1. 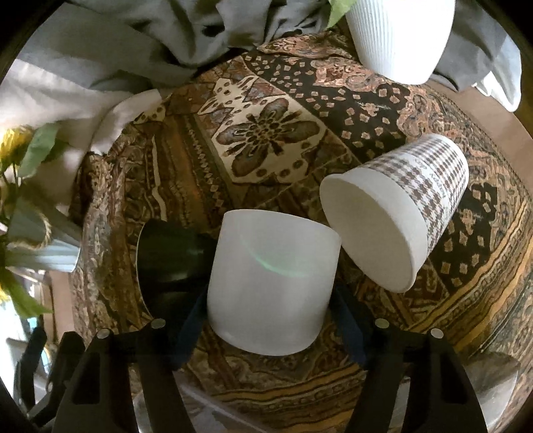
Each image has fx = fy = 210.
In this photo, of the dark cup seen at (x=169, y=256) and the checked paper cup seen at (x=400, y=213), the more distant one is the dark cup.
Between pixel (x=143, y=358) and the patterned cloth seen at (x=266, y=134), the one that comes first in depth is pixel (x=143, y=358).
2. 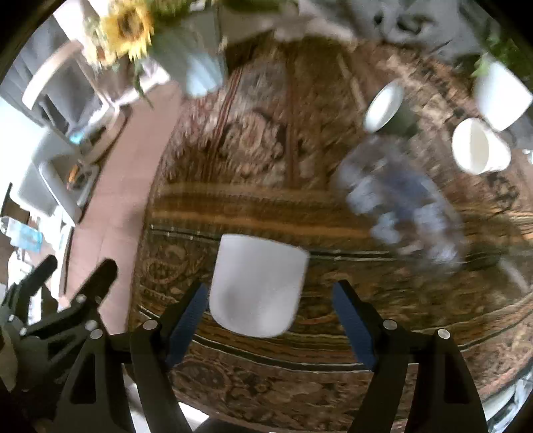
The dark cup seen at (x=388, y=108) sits 7.0 inches from the camera.
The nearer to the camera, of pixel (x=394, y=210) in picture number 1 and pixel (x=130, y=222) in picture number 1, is pixel (x=394, y=210) in picture number 1.
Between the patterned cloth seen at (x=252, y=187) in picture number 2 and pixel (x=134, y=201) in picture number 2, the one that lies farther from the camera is pixel (x=134, y=201) in picture number 2.
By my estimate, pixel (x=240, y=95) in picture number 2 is 11.2 inches from the camera.
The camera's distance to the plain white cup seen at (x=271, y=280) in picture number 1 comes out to 3.3 inches.
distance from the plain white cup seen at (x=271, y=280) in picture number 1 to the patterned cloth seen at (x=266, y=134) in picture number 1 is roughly 6.1 inches
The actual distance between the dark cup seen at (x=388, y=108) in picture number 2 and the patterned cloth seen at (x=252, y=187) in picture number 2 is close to 7.3 inches.
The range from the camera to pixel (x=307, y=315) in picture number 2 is 6.5 inches.
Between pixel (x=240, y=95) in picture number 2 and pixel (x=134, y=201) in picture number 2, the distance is 9.3 inches.
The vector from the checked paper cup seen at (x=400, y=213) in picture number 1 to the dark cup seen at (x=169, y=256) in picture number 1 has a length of 4.7 inches.
